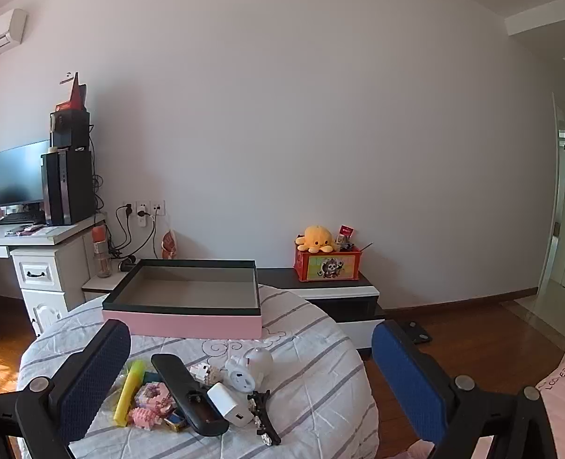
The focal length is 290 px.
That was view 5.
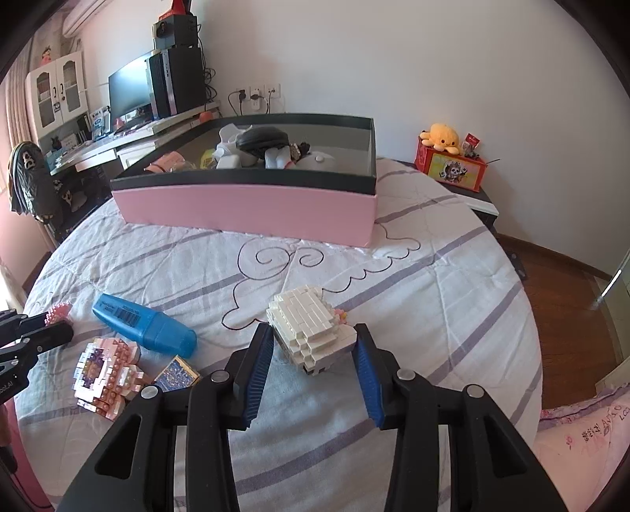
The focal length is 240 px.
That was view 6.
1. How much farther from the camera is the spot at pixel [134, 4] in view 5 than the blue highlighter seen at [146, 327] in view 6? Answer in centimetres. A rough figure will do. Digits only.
107
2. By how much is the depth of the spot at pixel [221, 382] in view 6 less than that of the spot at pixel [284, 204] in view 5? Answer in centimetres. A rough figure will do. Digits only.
152
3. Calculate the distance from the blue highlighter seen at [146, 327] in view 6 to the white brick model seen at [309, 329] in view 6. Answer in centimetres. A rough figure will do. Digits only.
10
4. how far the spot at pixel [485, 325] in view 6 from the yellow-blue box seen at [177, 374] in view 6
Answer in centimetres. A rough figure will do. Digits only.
19
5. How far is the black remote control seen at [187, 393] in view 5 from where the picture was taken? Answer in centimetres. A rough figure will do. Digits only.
28
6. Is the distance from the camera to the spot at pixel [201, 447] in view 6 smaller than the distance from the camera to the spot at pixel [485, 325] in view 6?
Yes.
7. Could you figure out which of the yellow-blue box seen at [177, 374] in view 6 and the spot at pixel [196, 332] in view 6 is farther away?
spot at pixel [196, 332] in view 6
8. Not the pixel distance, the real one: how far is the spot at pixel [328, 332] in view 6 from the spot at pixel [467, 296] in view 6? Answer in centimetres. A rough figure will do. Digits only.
11
